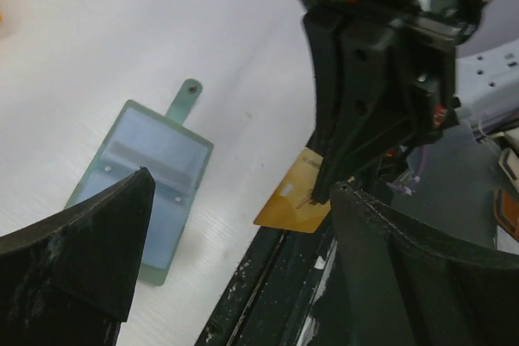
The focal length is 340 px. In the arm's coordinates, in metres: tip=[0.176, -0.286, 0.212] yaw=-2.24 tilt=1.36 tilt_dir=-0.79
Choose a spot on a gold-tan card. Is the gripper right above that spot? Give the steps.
Gold-tan card: at (289, 210)
Going straight down, the gripper lands at: (141, 252)
Offset right in the image ≈ 0.057 m
Offset up in the image ≈ 0.010 m
Image right, in the arm's axes = (cos(yaw), sin(yaw)) = (cos(-2.24), sin(-2.24)) = (-0.620, -0.784)
Image up, in the arm's axes = (-sin(yaw), cos(yaw)) = (0.784, -0.620)
Move = offset right × image right + offset up × image up = 0.057 × (-0.620, -0.784) + 0.010 × (0.784, -0.620) = (-0.028, -0.051) m
Target = tip + move = (0.176, -0.286) + (-0.028, -0.051) = (0.148, -0.337) m
Distance to move = √((-0.028)² + (-0.051)²) = 0.058 m
Lined up (within 0.02 m)? 0.058 ≥ 0.02, so no
